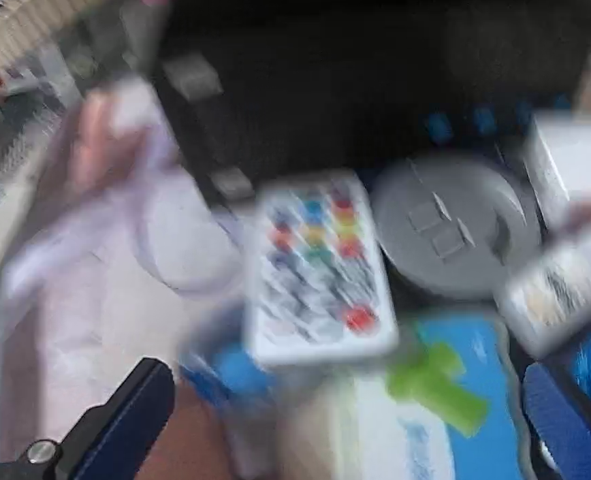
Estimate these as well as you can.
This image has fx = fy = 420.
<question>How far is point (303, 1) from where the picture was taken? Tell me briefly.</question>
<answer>In camera coordinates, point (303, 1) has a depth of 20.6 cm.</answer>
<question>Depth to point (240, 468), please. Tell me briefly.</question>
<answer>The distance between the lens and point (240, 468) is 11.5 cm.</answer>
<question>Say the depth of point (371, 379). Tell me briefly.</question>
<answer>Relative to the camera, point (371, 379) sits at a depth of 10.8 cm.</answer>
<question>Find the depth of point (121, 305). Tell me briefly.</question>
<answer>Measured from the camera, point (121, 305) is 15.7 cm away.</answer>
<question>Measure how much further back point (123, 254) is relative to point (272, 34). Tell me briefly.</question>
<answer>The camera's distance to point (123, 254) is greater than its distance to point (272, 34) by 5.7 cm.</answer>
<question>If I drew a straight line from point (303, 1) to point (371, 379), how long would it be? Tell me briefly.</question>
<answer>The distance separating point (303, 1) and point (371, 379) is roughly 19.8 cm.</answer>
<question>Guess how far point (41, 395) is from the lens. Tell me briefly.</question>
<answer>The distance between the lens and point (41, 395) is 13.8 cm.</answer>
